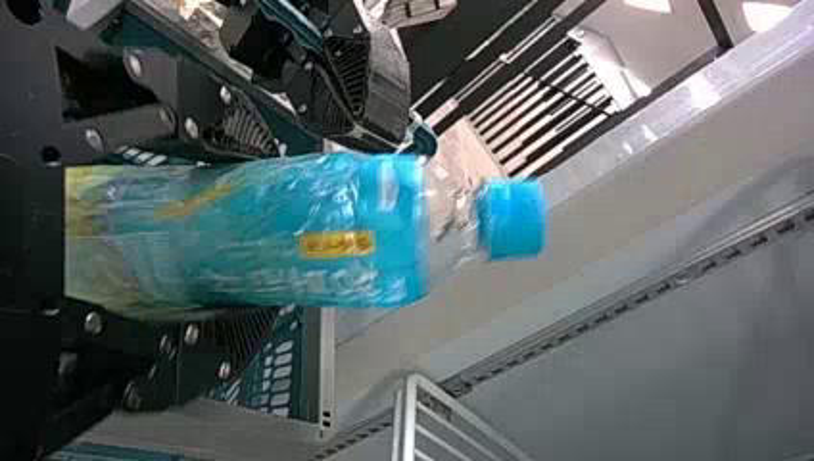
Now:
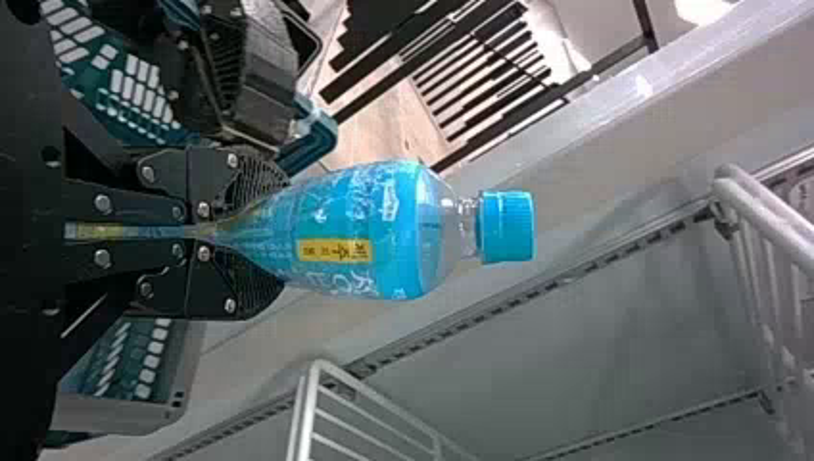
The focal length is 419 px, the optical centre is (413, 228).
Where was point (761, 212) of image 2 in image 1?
out of view
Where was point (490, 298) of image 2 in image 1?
[595, 304]
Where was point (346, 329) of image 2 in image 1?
[441, 342]
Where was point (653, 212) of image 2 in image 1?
[780, 198]
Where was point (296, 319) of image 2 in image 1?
[392, 332]
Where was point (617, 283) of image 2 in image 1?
[739, 284]
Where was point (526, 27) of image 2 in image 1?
[582, 60]
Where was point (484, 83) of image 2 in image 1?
[542, 119]
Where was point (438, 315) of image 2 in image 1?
[537, 326]
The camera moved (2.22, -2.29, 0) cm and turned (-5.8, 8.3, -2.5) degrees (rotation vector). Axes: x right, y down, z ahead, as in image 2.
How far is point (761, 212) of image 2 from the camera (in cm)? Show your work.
In image 1: out of view, so can't triangulate
Depth ≈ 18.6 cm
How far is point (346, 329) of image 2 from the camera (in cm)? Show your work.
In image 1: (441, 342)
Lens distortion: small
Without the rotation = (441, 342) rotated by (5.8, -8.3, 2.5) degrees = (376, 297)
Parallax in y = 297 - 329 = -32 px
Pixels from centre = 297 - 228 = 69 px
Depth = (focal length · move down - pixels from centre · move ahead) / parallax = (419 · (-2.29) - 69 · 0) / (-32) = (-959.51 - 0) / (-32) = -959.51 / (-32) = 30.0 cm
